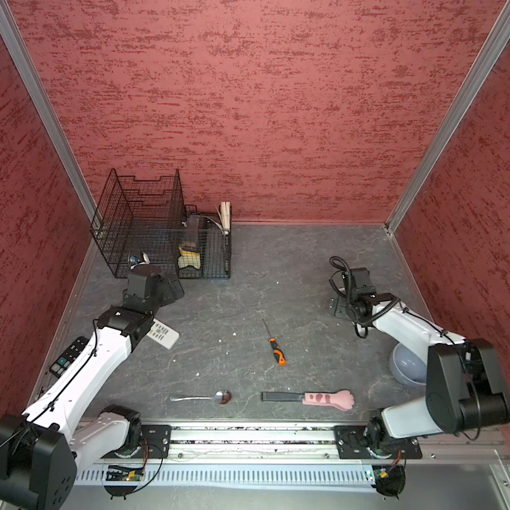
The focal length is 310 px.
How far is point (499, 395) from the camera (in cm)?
44.6
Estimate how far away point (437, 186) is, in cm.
102.1
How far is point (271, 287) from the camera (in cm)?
104.6
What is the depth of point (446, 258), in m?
0.967
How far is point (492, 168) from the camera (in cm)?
80.1
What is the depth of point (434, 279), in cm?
103.3
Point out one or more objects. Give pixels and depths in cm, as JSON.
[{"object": "orange black screwdriver", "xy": [279, 356], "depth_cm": 86.9}, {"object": "metal spoon", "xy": [224, 397], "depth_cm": 79.8}, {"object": "wooden sticks in rack", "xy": [225, 210], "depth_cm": 98.9}, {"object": "pink cat paw tool", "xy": [344, 399], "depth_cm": 79.4}]
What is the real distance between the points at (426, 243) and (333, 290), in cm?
52.1
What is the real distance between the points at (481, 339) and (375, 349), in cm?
46.9
